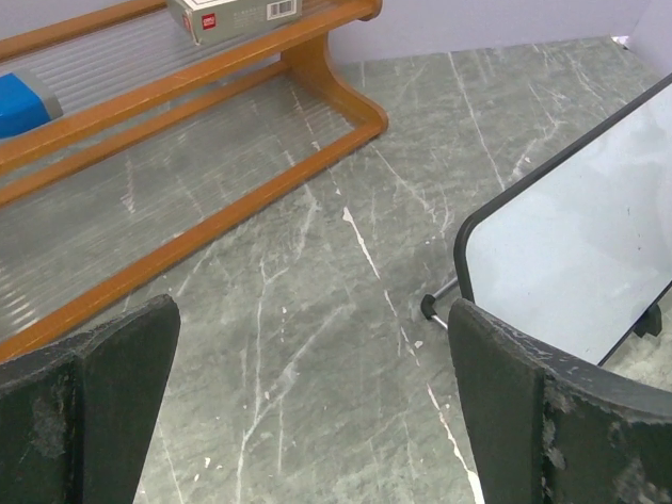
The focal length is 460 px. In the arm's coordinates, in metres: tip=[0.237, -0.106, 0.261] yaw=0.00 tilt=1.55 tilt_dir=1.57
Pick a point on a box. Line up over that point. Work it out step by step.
Box: pixel (220, 16)
Spot straight below the gripper: (290, 477)
Offset right in the image ≈ -0.087 m
Offset up in the image ≈ 0.329 m
Image right, in the arm's axes = (cos(yaw), sin(yaw)) = (cos(0.00), sin(0.00)) = (1.000, 0.000)
Image up, in the arm's axes = (-sin(yaw), cos(yaw)) = (0.000, 1.000)
Move = offset right · image right + offset up · image up = -0.087 · (1.000, 0.000) + 0.329 · (0.000, 1.000) = (-0.087, 0.329) m
New position = tip + move = (0.237, -0.106) + (-0.087, 0.329) = (0.150, 0.223) m
Length of the move = √((-0.087)² + 0.329²) = 0.340 m
Lined up already (within 0.02 m)? 0.340 ≥ 0.02, so no
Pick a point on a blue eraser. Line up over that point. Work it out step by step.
Blue eraser: pixel (10, 104)
Spot straight below the gripper: (290, 477)
Offset right in the image ≈ -0.212 m
Offset up in the image ≈ 0.194 m
Image right, in the arm's axes = (cos(yaw), sin(yaw)) = (cos(0.00), sin(0.00)) = (1.000, 0.000)
Image up, in the arm's axes = (-sin(yaw), cos(yaw)) = (0.000, 1.000)
Move = offset right · image right + offset up · image up = -0.212 · (1.000, 0.000) + 0.194 · (0.000, 1.000) = (-0.212, 0.194) m
New position = tip + move = (0.237, -0.106) + (-0.212, 0.194) = (0.025, 0.088) m
Length of the move = √((-0.212)² + 0.194²) = 0.287 m
Lined up already (within 0.02 m)? 0.287 ≥ 0.02, so no
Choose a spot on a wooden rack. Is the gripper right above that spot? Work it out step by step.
Wooden rack: pixel (296, 41)
Spot straight below the gripper: (290, 477)
Offset right in the image ≈ -0.021 m
Offset up in the image ≈ 0.341 m
Image right, in the arm's axes = (cos(yaw), sin(yaw)) = (cos(0.00), sin(0.00)) = (1.000, 0.000)
Image up, in the arm's axes = (-sin(yaw), cos(yaw)) = (0.000, 1.000)
Move = offset right · image right + offset up · image up = -0.021 · (1.000, 0.000) + 0.341 · (0.000, 1.000) = (-0.021, 0.341) m
New position = tip + move = (0.237, -0.106) + (-0.021, 0.341) = (0.216, 0.235) m
Length of the move = √((-0.021)² + 0.341²) = 0.342 m
Lined up (within 0.02 m)? 0.342 ≥ 0.02, so no
